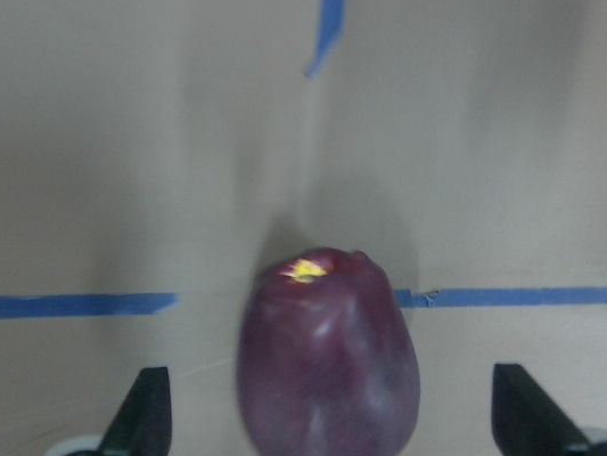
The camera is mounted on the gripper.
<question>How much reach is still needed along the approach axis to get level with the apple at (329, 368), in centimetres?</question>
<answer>about 1.9 centimetres</answer>
